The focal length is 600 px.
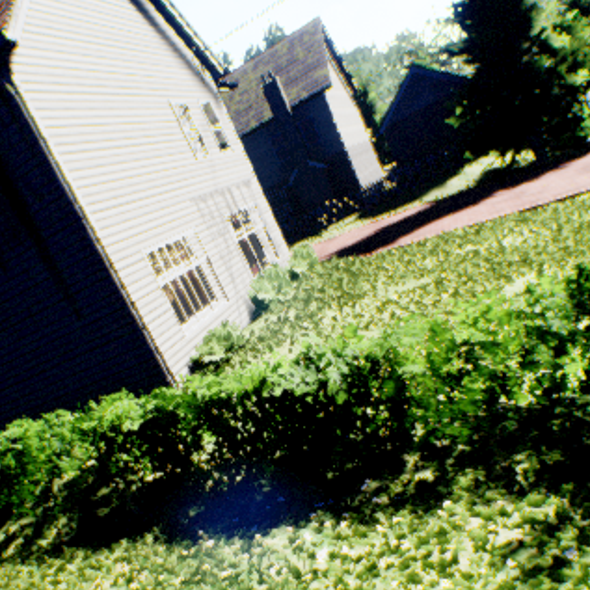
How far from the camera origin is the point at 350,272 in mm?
17219

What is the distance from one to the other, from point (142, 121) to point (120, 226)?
3803mm

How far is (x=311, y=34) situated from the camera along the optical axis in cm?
4062

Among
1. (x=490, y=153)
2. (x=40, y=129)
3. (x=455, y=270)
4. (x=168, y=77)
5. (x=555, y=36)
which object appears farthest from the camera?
(x=490, y=153)

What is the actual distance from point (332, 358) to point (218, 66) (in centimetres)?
1595

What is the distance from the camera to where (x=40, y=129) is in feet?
36.9

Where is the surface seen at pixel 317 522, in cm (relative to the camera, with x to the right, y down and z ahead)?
(24, 248, 616)

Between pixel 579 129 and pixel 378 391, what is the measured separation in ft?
92.0

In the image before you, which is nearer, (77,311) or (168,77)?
(77,311)

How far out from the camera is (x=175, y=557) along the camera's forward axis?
626 cm

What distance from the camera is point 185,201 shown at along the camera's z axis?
15516mm

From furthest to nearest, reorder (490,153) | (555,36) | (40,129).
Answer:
(490,153), (555,36), (40,129)

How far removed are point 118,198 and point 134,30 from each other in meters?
6.17

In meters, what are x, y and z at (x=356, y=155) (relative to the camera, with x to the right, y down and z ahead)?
(3.73, -8.42, 40.21)

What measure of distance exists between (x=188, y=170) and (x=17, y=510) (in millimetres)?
10331

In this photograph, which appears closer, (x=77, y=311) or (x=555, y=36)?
(x=77, y=311)

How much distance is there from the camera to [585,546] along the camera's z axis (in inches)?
182

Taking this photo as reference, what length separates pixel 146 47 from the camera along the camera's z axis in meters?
16.9

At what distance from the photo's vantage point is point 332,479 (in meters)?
7.00

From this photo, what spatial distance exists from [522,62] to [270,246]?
55.7 feet

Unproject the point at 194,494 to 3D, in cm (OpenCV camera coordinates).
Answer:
(-136, 268, 759)

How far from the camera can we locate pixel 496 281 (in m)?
12.7

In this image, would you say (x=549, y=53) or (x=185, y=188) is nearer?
(x=185, y=188)
